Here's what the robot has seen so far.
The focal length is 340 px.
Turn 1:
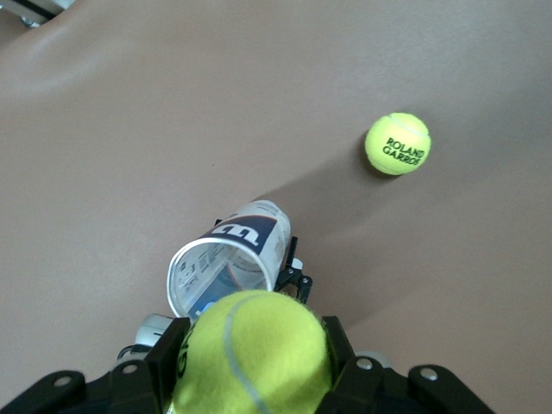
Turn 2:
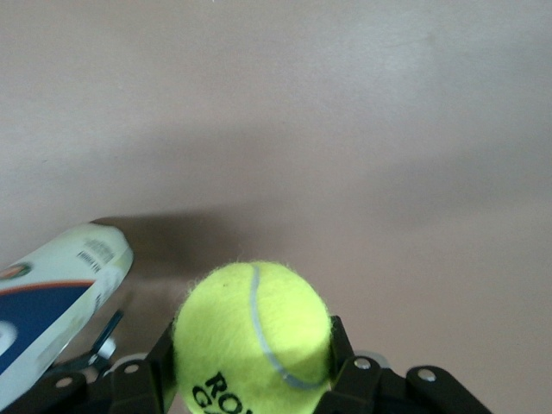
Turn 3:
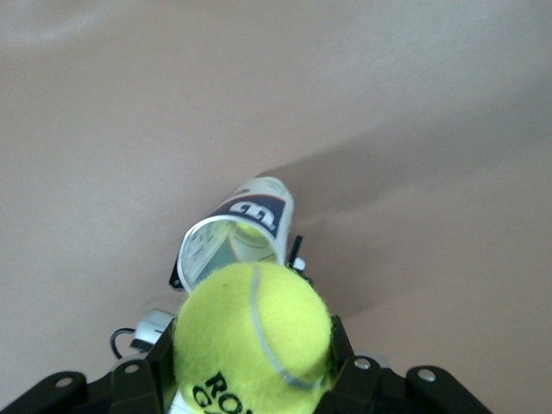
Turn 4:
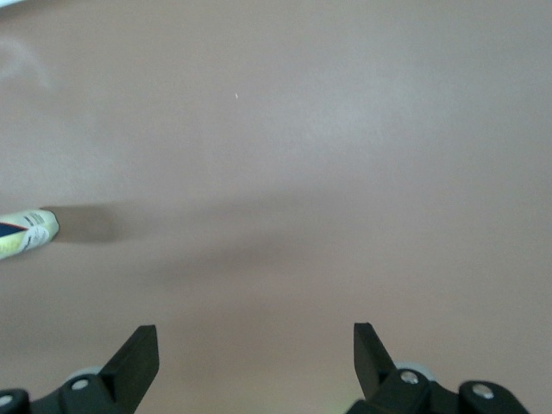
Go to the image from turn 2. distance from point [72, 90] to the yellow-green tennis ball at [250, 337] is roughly 0.306 meters
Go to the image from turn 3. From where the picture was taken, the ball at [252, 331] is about 0.113 meters away.
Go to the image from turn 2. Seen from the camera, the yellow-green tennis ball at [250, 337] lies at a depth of 0.112 meters.
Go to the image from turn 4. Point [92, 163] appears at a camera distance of 0.649 meters.
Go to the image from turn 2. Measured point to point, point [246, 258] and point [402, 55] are 0.247 meters apart.
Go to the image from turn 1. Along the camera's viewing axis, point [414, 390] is 0.102 meters out.
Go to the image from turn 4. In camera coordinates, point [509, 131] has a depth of 0.598 meters.
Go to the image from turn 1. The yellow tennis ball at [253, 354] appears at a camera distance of 0.104 meters.
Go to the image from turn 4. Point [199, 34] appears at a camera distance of 0.599 meters.
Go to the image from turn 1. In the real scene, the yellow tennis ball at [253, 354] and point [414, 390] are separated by 0.051 meters, point to point.
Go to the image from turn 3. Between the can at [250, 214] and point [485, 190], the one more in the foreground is the can at [250, 214].
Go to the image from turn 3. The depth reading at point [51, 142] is 0.444 meters.
